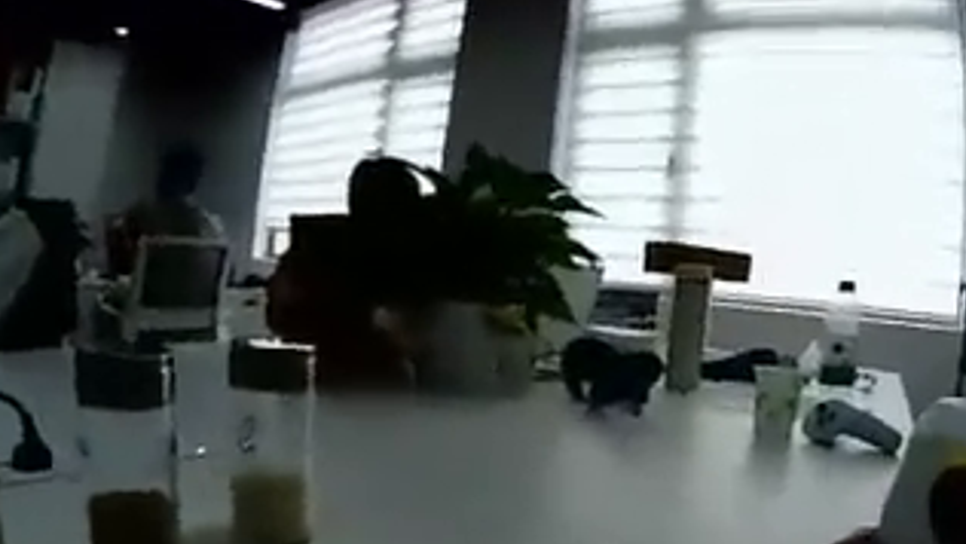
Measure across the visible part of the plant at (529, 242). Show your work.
Real span ~ 27.7 cm
Opposite edges: (415, 218), (594, 257)
Apparent span = sqrt((594 - 415)**2 + (257 - 218)**2) = 183 px
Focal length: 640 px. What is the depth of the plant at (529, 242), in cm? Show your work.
Depth = focal length * real span / apparent span = 640 * 27.7 / 183 = 96.9 cm
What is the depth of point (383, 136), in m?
3.361
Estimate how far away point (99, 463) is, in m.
0.240
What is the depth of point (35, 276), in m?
0.806
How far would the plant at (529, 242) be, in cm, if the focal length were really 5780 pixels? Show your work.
Depth = focal length * real span / apparent span = 5780 * 27.7 / 183 = 874.9 cm
